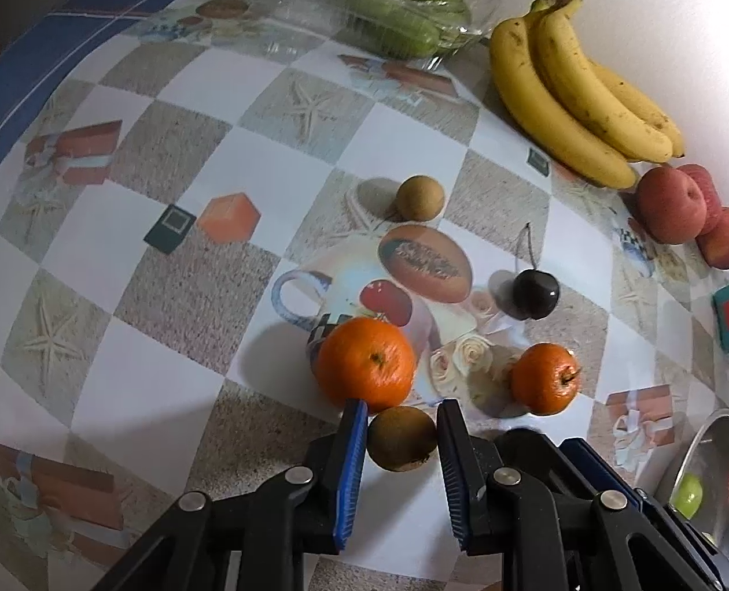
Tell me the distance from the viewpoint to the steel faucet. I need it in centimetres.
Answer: Not found
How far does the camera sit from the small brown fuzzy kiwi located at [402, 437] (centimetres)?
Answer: 11.6 cm
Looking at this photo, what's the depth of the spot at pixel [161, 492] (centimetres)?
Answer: 12.2 cm
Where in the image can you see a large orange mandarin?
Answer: [366, 362]
